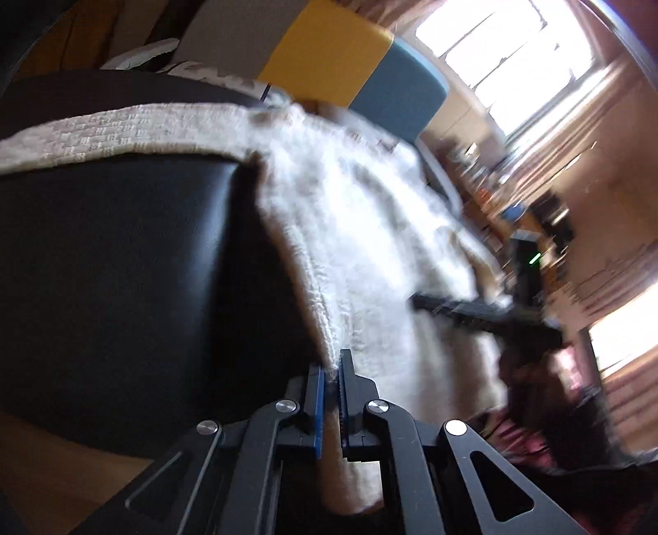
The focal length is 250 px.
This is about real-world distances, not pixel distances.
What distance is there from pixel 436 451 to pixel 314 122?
0.472 m

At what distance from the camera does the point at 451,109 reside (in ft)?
3.590

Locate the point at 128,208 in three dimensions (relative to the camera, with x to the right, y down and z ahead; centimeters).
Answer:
(-16.1, -6.4, 14.8)

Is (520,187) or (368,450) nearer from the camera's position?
(368,450)

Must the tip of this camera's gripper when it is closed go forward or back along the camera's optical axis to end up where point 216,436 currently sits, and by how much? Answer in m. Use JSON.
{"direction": "back", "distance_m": 0.070}

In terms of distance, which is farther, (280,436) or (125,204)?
(125,204)

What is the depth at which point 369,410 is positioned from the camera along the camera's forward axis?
75mm

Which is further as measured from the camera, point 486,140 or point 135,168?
point 486,140

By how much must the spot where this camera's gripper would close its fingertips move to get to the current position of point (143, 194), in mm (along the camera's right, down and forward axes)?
(-157, -114, 30)

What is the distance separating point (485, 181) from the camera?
1.220 meters

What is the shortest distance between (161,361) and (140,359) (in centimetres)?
1.4

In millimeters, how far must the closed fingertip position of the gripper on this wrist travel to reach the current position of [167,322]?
104

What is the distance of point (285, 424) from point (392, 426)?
0.109ft

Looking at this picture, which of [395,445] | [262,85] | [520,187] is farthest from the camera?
[520,187]

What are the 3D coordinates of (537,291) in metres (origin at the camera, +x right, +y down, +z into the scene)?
(0.195, 0.003, 0.174)

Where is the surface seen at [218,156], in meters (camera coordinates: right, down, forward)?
(-0.118, -0.142, 0.227)

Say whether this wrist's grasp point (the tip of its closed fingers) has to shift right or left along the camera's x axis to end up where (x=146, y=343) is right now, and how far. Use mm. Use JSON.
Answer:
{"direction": "left", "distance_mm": 113}

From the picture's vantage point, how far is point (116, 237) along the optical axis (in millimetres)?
134

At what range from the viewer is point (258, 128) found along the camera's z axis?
0.281 metres

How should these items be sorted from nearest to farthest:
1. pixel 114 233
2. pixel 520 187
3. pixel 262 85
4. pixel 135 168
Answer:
pixel 114 233 < pixel 135 168 < pixel 262 85 < pixel 520 187

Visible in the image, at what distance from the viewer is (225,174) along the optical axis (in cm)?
22.1

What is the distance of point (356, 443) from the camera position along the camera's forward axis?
0.066 meters

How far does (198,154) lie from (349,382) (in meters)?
0.254

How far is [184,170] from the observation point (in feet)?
0.626

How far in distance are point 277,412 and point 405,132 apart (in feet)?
4.071

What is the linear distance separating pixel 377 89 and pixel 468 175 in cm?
80.1

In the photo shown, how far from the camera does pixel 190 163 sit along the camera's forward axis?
19.9cm
